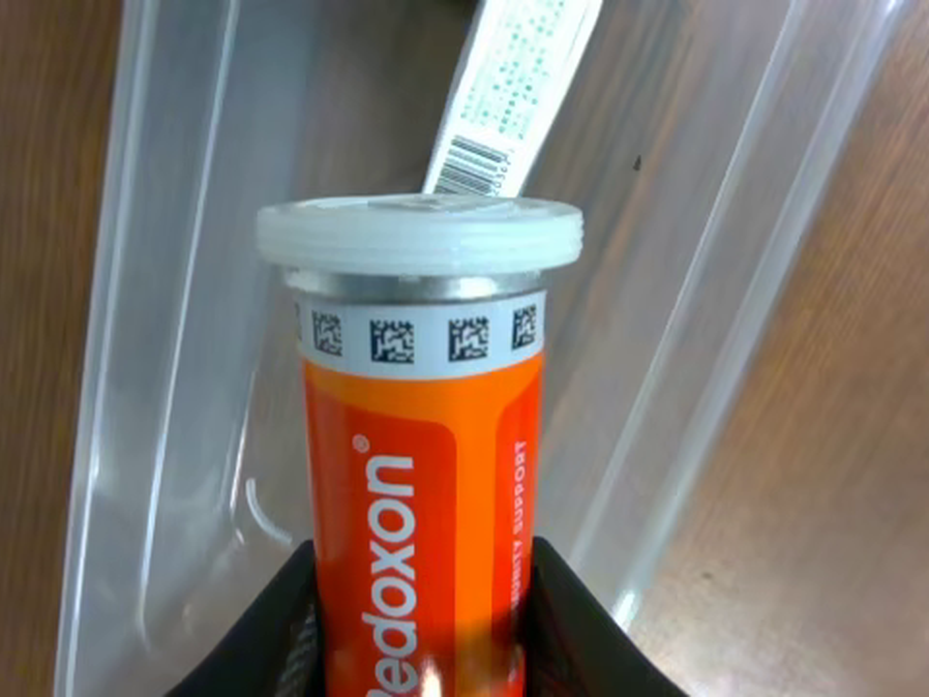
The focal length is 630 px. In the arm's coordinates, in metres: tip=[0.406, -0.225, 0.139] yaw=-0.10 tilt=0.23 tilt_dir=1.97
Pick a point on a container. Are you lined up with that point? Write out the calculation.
Container: at (281, 93)
Going straight down, the gripper lands at: (425, 572)
Offset right in the picture ≈ -0.068 m
Offset up in the picture ≈ 0.087 m
Picture right, in the arm's axes = (cos(yaw), sin(yaw)) = (cos(-0.10), sin(-0.10)) = (0.995, -0.100)
Picture up, in the arm's axes = (-sin(yaw), cos(yaw)) = (0.100, 0.995)
Move = offset right × picture right + offset up × picture up = -0.068 × (0.995, -0.100) + 0.087 × (0.100, 0.995) = (-0.059, 0.093) m
New position = tip + move = (0.406, -0.225) + (-0.059, 0.093) = (0.347, -0.132) m
Distance to move = √((-0.059)² + 0.093²) = 0.110 m
Lined up (within 0.02 m)? 0.110 ≥ 0.02, so no
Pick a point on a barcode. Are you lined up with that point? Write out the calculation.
Barcode: at (475, 167)
Going straight down, the gripper lands at: (425, 572)
Offset right in the picture ≈ 0.002 m
Offset up in the picture ≈ 0.061 m
Picture right, in the arm's axes = (cos(yaw), sin(yaw)) = (cos(-0.10), sin(-0.10)) = (0.995, -0.100)
Picture up, in the arm's axes = (-sin(yaw), cos(yaw)) = (0.100, 0.995)
Move = offset right × picture right + offset up × picture up = 0.002 × (0.995, -0.100) + 0.061 × (0.100, 0.995) = (0.008, 0.060) m
New position = tip + move = (0.406, -0.225) + (0.008, 0.060) = (0.414, -0.165) m
Distance to move = √(0.008² + 0.060²) = 0.061 m
Lined up (within 0.02 m)? 0.061 ≥ 0.02, so no
